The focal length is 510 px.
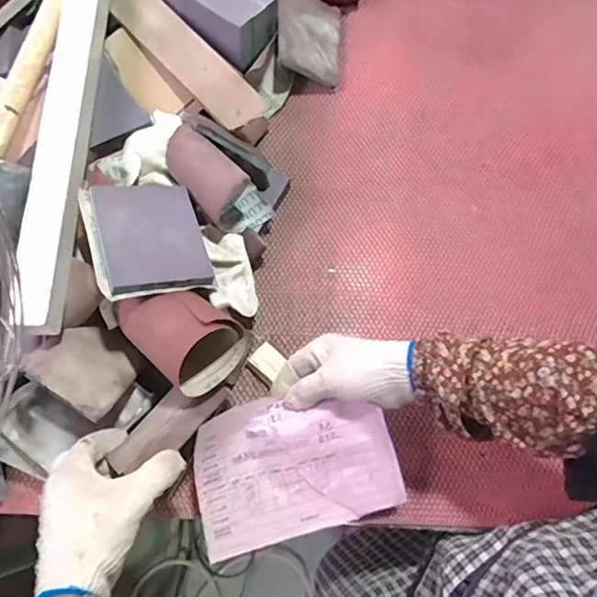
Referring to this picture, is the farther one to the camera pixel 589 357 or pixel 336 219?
pixel 336 219

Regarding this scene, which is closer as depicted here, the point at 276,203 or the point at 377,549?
the point at 276,203

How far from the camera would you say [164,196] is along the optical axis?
1.794ft

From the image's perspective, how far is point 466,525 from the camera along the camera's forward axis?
0.538 metres

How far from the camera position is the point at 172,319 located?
1.523 ft

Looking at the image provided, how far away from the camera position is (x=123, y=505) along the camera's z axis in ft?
1.321

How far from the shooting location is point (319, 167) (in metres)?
0.660

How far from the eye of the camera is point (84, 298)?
51.6cm

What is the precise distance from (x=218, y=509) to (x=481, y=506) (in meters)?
0.278

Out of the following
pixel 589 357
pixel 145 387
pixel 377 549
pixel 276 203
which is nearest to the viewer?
pixel 589 357

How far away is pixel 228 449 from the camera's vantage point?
1.695 ft

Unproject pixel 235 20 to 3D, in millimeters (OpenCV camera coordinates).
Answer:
(-73, -321, 591)

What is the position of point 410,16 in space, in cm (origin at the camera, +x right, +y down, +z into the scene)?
(15.3, -38.6, 70.3)

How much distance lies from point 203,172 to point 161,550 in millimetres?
916

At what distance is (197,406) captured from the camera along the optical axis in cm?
46.8

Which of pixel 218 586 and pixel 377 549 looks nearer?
pixel 377 549

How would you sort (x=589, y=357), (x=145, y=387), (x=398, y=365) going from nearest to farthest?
(x=589, y=357) < (x=398, y=365) < (x=145, y=387)

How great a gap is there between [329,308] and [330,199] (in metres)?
0.145

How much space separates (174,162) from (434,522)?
471 mm

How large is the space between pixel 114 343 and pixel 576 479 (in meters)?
0.446

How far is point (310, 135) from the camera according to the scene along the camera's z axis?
66.6cm

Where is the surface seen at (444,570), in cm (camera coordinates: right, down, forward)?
(14.1, 26.1, 49.1)

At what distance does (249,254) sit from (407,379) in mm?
228
